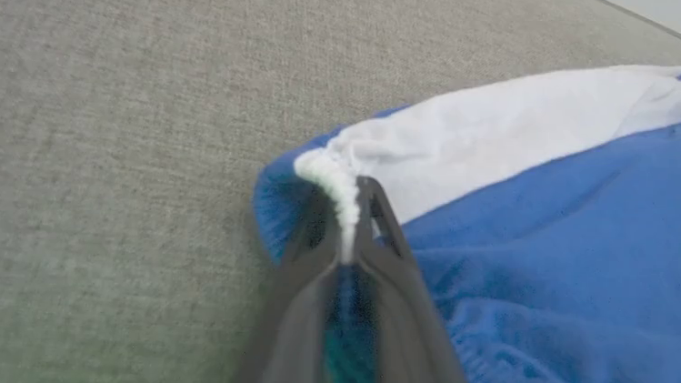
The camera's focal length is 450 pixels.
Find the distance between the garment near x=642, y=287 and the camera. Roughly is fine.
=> ~13 cm.
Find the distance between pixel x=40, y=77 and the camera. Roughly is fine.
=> ~10 cm.
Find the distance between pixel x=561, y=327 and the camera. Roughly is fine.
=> ~11 cm.
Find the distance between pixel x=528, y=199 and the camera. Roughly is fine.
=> ~13 cm.
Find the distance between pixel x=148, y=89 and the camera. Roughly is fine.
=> ~11 cm.
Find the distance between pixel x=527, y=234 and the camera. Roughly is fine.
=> ~13 cm.
